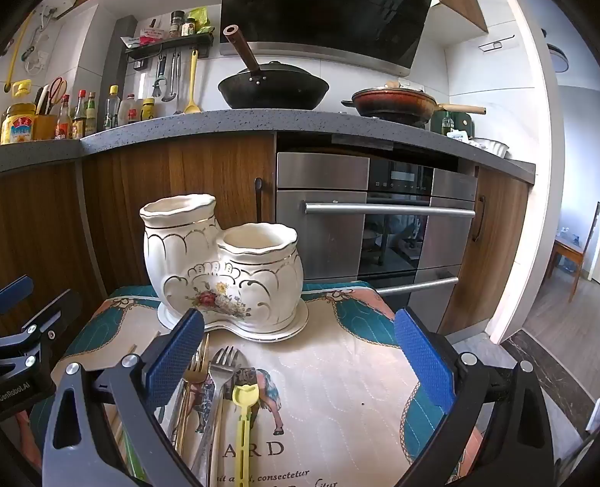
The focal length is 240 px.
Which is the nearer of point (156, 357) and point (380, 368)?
point (156, 357)

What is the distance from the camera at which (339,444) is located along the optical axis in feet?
0.431

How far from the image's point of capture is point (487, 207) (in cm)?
58.9

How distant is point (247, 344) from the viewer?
0.792ft

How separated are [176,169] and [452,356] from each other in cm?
49.7

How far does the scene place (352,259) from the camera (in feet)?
1.823

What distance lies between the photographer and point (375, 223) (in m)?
0.532

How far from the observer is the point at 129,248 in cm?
44.3

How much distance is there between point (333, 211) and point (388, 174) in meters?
0.169

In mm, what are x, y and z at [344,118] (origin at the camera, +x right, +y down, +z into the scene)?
(88, -244, 410)

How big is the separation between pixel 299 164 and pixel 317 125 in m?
0.087

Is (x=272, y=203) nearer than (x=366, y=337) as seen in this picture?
No

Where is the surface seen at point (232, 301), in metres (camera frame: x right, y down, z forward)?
(-0.064, 0.055, 0.214)

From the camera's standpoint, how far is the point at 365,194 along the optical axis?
0.502 meters

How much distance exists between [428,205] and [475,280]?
0.416 meters

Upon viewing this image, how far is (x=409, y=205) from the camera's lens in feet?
1.751

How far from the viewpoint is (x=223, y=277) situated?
210 mm

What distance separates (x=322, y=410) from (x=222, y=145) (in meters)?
0.449

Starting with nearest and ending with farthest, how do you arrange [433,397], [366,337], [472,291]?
[433,397] < [366,337] < [472,291]

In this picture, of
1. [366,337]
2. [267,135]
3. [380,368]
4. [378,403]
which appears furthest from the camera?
[267,135]

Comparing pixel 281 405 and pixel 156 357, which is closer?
pixel 156 357

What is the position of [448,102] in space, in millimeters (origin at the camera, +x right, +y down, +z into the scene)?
(864, -822, 985)

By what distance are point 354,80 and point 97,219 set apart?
44.48 inches
